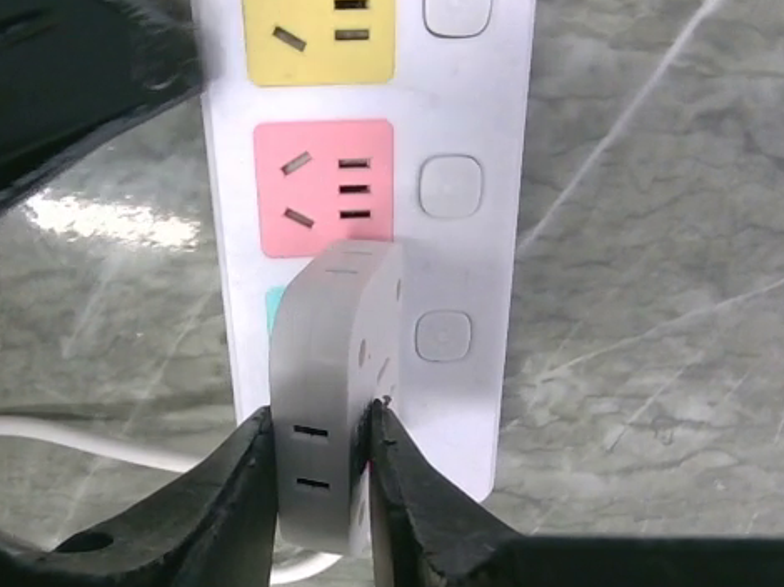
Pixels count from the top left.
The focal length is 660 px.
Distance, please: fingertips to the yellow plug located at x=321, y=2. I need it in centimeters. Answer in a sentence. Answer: The straight-line distance between the gripper tips and the yellow plug located at x=321, y=2 is 9 centimeters.
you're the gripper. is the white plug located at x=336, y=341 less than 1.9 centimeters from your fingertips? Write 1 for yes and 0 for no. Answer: 0
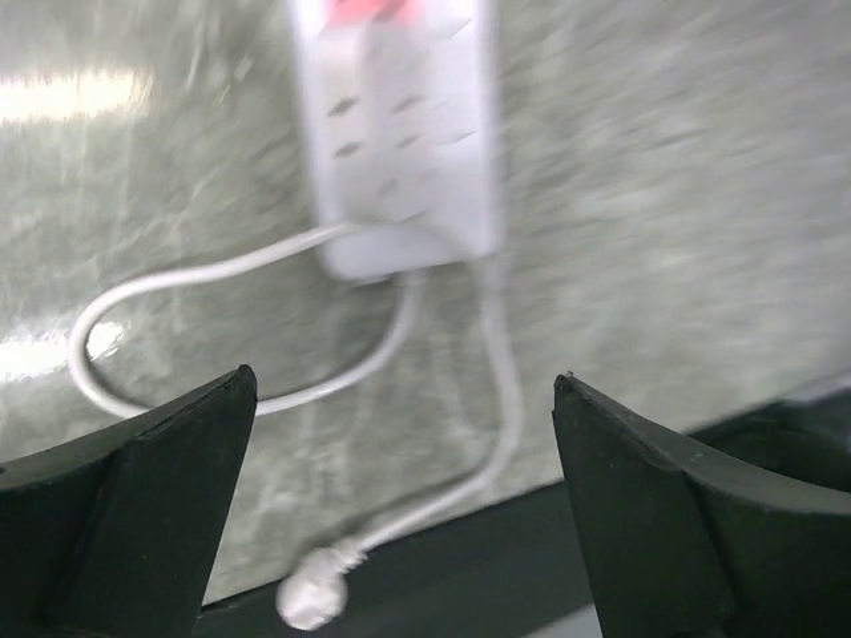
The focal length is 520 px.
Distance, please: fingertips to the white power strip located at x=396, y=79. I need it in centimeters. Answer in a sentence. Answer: The straight-line distance between the gripper tips and the white power strip located at x=396, y=79 is 13 centimeters.
